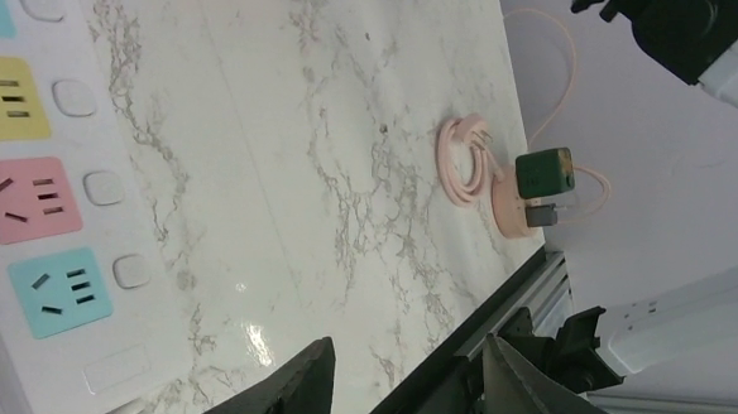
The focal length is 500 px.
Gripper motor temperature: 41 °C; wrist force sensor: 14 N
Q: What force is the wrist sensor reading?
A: The wrist force sensor reads 14 N.
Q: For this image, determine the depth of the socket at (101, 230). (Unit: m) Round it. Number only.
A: 0.23
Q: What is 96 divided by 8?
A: 12
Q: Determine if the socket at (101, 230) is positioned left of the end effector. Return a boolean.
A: true
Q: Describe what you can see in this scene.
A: A white marble-patterned tabletop fills most of the view, with a large white power strip with colored outlets on the left. On the right are a coiled pink cord and a round pink power hub with a green block and a small gray plug attached. Black gripper fingers show at the bottom, and parts of other robotic equipment are visible on the right.
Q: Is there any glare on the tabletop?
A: Yes, a bright reflection near the bottom.
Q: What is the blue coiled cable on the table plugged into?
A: The coiled cable is pink, not blue.
